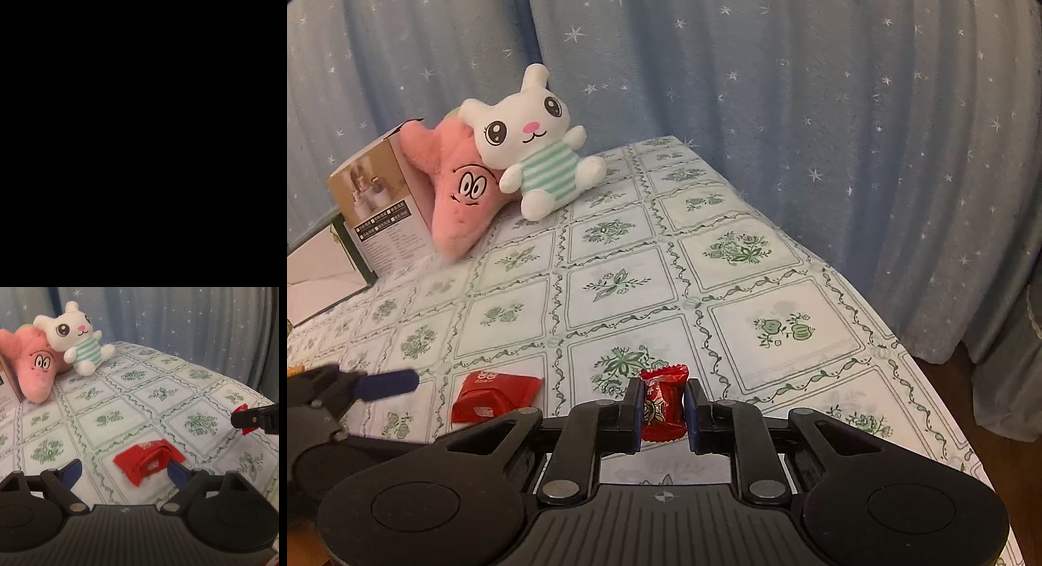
So how far away from us is the bench at pixel (107, 420) in this picture?
23.1 cm
how far away is the flat packet at pixel (148, 462) from the camera in this shot
15.8 cm
Which is nearer in depth, the spot at (201, 443) or the spot at (50, 492)?
The spot at (50, 492)
If I'm looking through this camera, how far away is the spot at (53, 430)?
22.6 cm
The spot at (225, 304) vs the spot at (170, 530): how much deeper into the scene is the first?
54.4 cm
Estimate the distance between the camera and the spot at (137, 352).
42.1 cm
What's the depth to the spot at (90, 406)?
25.9 cm
distance the spot at (137, 352) and the bench at pixel (107, 420)
27.8 cm
